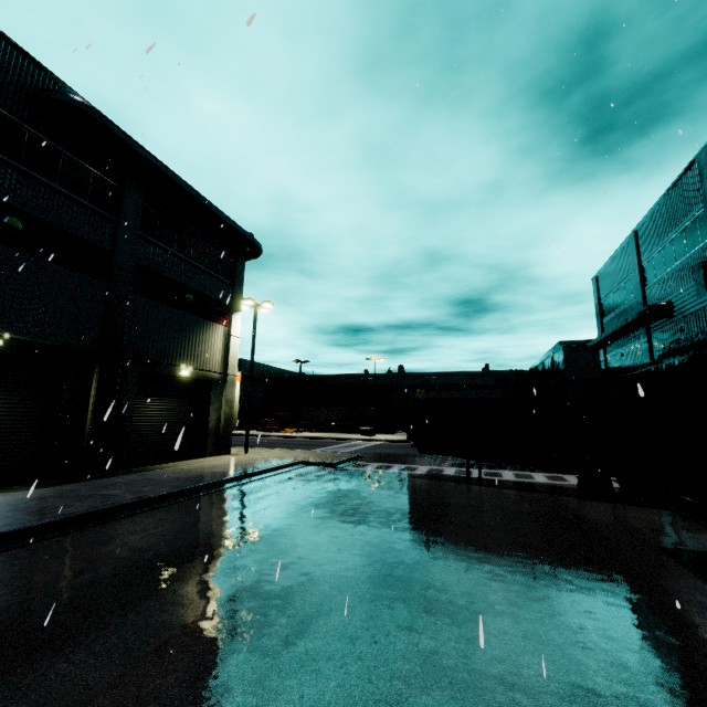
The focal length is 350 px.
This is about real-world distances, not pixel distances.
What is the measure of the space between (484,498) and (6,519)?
13.3 meters

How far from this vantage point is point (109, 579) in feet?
19.4

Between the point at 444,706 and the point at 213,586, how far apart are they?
12.9ft

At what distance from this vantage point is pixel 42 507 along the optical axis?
9.20 meters

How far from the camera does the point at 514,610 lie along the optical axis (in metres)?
5.17

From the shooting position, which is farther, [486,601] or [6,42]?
[6,42]

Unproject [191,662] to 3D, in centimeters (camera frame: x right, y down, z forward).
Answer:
(-182, 347, 397)

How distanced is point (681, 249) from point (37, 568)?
2792 centimetres

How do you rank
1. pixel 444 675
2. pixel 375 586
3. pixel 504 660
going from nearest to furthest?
pixel 444 675, pixel 504 660, pixel 375 586

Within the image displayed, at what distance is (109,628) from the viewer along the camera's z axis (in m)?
4.57

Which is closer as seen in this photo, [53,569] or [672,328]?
[53,569]

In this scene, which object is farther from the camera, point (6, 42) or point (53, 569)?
point (6, 42)

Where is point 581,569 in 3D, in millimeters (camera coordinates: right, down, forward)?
(4280, 4052, 6633)

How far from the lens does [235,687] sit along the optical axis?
11.9 ft

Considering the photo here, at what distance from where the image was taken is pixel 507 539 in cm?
820

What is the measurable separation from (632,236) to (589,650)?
27398 millimetres

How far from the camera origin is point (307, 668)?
12.8 feet

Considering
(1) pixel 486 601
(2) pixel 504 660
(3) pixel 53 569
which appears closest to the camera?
(2) pixel 504 660

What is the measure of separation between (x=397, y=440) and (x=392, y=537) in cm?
3101

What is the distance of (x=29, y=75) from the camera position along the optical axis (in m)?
12.7

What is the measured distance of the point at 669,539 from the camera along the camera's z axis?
27.6ft

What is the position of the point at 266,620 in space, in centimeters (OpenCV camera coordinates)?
(-118, 363, 481)

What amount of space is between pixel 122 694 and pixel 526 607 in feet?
17.1
